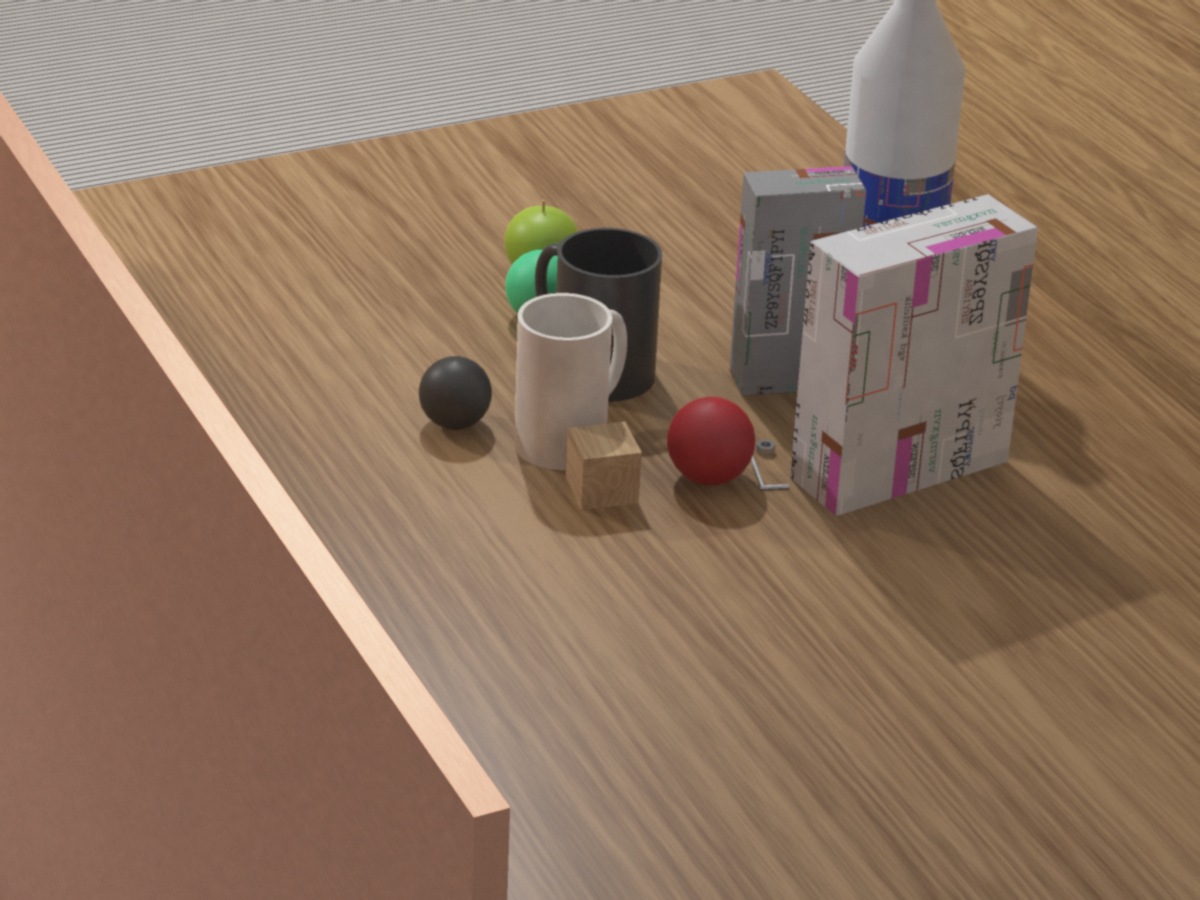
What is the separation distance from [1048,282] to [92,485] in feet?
3.663

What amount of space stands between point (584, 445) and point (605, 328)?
0.292 ft

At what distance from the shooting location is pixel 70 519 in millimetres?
2199

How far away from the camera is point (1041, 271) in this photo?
9.523ft

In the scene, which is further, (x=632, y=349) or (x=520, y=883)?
(x=632, y=349)

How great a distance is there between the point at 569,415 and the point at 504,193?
0.458m

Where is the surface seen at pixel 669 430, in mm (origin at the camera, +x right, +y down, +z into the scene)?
(52, -15, 2281)

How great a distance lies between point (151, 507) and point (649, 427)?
1.665 feet

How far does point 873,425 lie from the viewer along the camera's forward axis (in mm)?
2241

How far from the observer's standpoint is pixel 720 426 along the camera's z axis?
7.403 ft

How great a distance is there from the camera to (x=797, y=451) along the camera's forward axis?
90.17 inches

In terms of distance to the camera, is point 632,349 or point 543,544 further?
point 632,349

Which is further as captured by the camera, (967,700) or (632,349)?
(632,349)

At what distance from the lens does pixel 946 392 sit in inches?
89.22

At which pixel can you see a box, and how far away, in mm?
[782,267], 2353 mm

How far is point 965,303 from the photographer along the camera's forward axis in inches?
87.83

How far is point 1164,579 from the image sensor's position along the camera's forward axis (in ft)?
7.263

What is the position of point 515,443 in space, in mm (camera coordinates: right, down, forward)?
(-65, -5, 2327)
